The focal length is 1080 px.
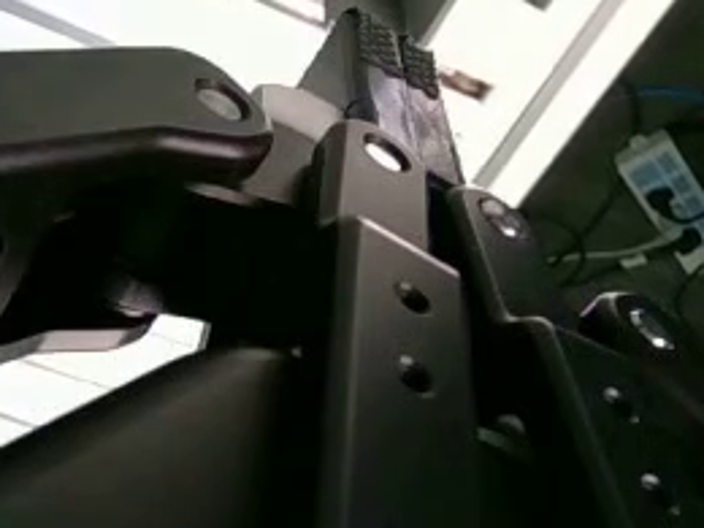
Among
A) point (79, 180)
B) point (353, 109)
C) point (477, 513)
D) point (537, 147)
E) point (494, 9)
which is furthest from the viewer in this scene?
point (537, 147)

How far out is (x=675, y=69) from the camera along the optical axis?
133.3 cm

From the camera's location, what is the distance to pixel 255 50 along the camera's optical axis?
14.83 inches

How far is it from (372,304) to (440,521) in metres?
0.02

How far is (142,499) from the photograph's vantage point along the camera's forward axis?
7.5cm

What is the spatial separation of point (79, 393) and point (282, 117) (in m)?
0.36

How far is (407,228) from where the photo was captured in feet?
0.39

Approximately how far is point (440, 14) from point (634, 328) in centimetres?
20.6

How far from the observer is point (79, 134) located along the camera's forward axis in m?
0.10

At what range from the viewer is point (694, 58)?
132.3cm

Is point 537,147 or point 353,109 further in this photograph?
point 537,147

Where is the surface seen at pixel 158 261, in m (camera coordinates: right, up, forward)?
(-0.021, 0.000, 0.116)

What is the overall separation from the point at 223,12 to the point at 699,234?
1.22m

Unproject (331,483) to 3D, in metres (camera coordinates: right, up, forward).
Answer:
(-0.001, -0.016, 0.076)

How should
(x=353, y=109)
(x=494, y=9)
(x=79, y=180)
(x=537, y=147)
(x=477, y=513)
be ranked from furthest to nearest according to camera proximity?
(x=537, y=147) → (x=494, y=9) → (x=353, y=109) → (x=79, y=180) → (x=477, y=513)

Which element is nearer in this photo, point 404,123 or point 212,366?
point 212,366

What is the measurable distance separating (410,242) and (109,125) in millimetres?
35

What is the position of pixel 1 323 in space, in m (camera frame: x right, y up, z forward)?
(-0.036, -0.006, 0.107)

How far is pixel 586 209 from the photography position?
57.73 inches

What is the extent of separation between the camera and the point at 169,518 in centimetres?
7.5

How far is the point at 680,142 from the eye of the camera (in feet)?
4.56

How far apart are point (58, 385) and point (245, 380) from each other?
1.328 ft
